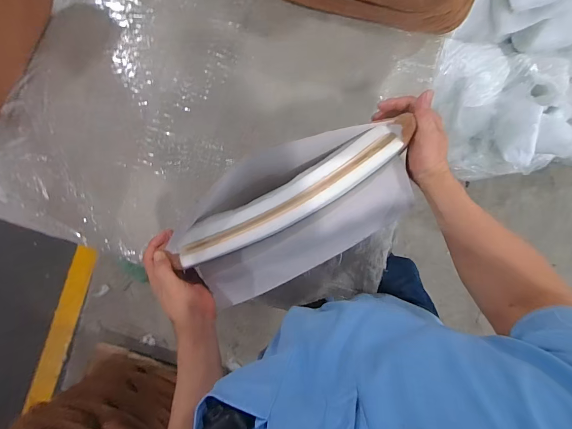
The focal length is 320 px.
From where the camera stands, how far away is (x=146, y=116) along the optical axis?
2.373 feet

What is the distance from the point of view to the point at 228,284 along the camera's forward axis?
1.714ft

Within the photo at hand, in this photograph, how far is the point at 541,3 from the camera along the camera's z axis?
0.93 m

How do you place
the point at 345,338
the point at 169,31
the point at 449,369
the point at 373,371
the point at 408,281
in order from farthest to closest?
the point at 169,31
the point at 408,281
the point at 345,338
the point at 373,371
the point at 449,369

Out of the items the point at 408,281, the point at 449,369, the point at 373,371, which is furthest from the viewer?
the point at 408,281

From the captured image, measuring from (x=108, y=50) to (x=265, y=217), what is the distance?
1.881 feet

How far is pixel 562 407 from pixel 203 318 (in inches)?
15.92

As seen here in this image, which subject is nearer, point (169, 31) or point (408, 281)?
point (408, 281)

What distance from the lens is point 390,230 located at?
0.65 m

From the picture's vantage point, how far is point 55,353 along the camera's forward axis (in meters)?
1.50

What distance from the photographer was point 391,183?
1.644ft

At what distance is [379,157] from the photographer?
1.557ft

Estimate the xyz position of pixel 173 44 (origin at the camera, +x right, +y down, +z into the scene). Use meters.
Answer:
(-0.249, -0.378, 0.727)

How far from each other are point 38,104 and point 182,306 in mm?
629

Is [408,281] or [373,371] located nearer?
[373,371]

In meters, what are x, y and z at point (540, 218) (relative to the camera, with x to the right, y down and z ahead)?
(1.054, 0.016, 1.309)

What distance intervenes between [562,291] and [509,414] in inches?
8.95

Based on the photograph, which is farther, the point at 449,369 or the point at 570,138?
the point at 570,138

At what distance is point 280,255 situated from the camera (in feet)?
1.70

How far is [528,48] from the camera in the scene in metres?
1.02

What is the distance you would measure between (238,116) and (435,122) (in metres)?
0.40

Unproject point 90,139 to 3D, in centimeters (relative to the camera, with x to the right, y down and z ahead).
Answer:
(-43.3, -16.6, 73.3)

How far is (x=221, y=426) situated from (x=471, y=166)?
1.13 meters
